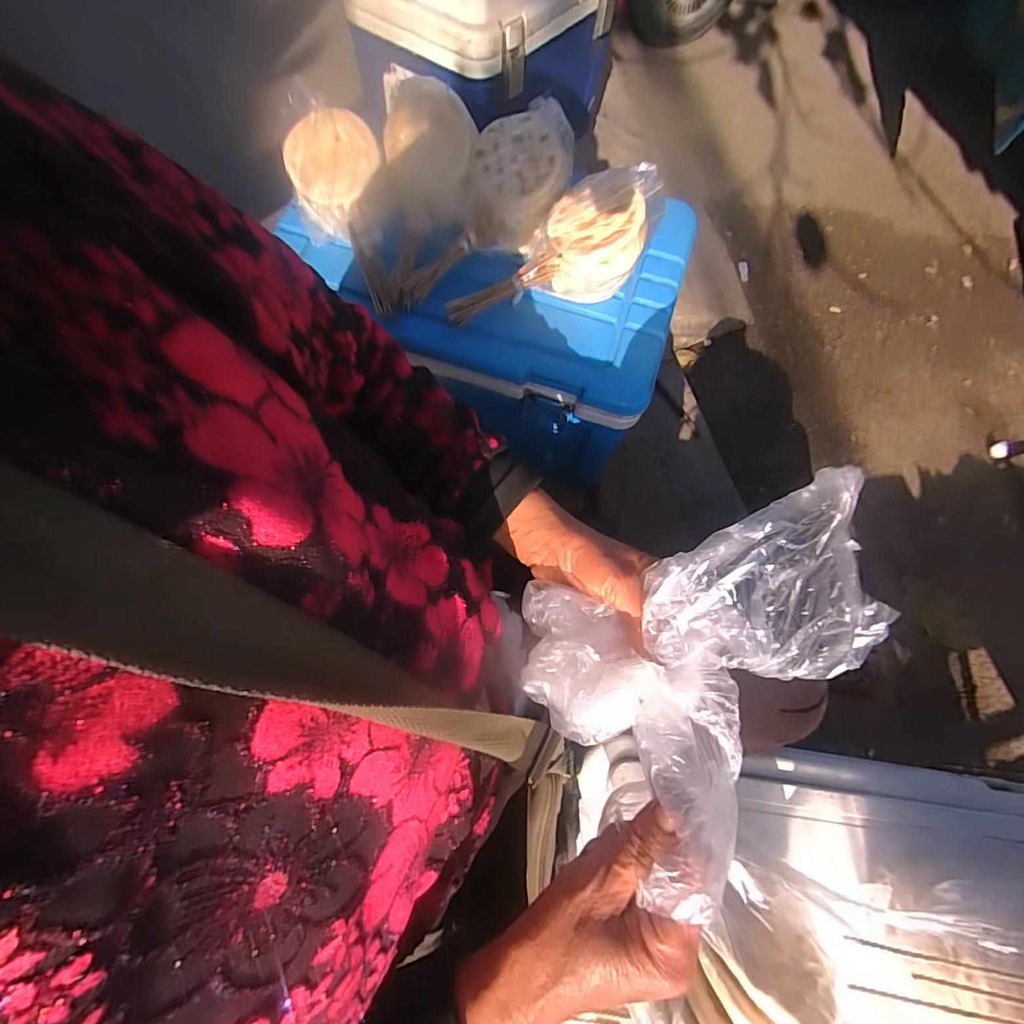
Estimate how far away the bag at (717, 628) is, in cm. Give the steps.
Edge pixels: (564, 737), (893, 611)
Actual span ≈ 20.0 cm
Span in the image = √((893 − 564)² + (737 − 611)²) = 352 px
Focal length ≈ 460 px
Distance = focal length × actual span / span in the image = 460 × 20.0 / 352 = 26.1 cm
